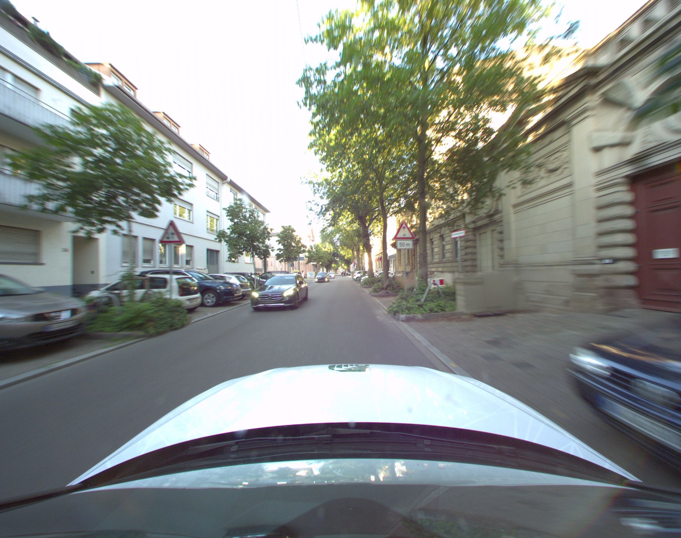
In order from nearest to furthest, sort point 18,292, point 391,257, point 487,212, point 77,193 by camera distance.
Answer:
point 18,292, point 77,193, point 487,212, point 391,257

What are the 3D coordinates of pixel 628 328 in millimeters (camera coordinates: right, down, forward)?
(2496, 533, 2248)

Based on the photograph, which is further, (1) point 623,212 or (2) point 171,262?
(2) point 171,262

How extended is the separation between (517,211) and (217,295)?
14.1 metres

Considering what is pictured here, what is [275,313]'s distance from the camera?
31.5ft

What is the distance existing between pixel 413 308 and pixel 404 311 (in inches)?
15.0

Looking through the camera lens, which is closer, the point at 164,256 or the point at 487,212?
the point at 487,212

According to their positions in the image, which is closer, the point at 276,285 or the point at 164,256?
the point at 276,285

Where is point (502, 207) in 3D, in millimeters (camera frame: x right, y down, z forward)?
(7784, -2945, 12602)

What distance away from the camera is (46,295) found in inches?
215

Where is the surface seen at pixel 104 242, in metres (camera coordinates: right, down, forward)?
(-11.79, -1.22, 12.48)

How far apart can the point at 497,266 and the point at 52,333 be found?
55.0ft

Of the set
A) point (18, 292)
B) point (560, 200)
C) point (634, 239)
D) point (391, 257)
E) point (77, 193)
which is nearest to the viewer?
point (18, 292)

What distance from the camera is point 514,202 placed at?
11.9 metres

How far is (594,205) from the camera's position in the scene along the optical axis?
26.3 feet

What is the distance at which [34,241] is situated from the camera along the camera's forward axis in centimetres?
971

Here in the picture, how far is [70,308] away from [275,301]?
5.59m

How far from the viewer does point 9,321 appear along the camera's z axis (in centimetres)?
448

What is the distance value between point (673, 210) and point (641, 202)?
2.59 ft

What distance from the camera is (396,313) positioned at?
8.08 meters

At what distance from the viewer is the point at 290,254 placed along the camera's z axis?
29145mm

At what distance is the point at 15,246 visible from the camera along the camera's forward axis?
9149mm

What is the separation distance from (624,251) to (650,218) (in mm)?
994
